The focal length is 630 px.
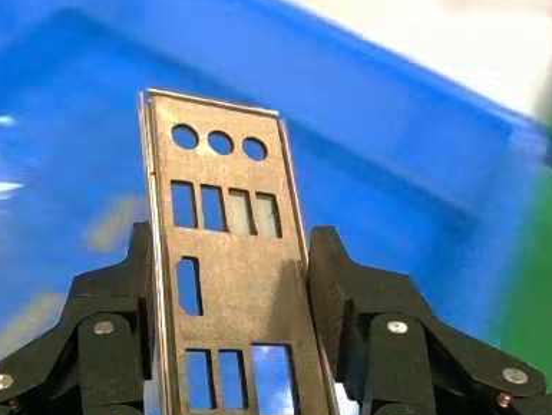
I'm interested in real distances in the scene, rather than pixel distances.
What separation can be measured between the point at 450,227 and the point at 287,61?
14.7cm

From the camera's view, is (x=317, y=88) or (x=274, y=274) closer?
(x=274, y=274)

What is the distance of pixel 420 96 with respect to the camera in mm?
395

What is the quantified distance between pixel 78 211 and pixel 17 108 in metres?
0.087

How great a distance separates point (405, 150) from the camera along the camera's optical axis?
417 mm

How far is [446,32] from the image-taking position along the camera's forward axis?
1.862 ft

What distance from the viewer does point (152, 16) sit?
427mm

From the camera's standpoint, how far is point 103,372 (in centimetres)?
10.3

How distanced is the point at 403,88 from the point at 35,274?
24.4 centimetres

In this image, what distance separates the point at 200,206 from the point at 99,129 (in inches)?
9.05

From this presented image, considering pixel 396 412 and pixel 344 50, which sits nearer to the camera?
pixel 396 412

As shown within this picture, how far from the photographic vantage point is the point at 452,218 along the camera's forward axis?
0.386 metres

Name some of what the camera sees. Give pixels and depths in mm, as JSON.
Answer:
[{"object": "plate", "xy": [227, 310], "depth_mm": 151}]

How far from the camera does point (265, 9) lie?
0.398 metres

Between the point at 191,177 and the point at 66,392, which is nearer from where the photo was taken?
the point at 66,392

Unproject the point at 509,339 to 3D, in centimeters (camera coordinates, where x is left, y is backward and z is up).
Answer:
(-24.0, -68.0, -13.8)

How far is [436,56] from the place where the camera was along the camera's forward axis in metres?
0.539

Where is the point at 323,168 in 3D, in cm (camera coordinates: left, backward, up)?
(-2.8, -40.6, 2.4)
